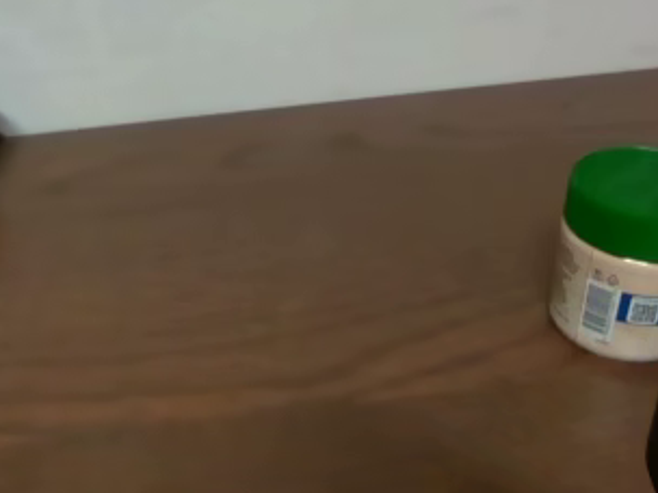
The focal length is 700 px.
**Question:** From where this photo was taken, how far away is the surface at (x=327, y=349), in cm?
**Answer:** about 35.4 centimetres

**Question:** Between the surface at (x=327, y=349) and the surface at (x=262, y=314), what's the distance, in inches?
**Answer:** about 1.7 inches

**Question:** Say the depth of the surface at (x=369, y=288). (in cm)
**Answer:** about 39.2 centimetres

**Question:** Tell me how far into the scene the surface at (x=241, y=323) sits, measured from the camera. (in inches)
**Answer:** about 14.6 inches

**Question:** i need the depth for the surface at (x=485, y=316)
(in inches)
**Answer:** about 14.6 inches

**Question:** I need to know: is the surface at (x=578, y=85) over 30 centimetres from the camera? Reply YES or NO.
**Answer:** YES

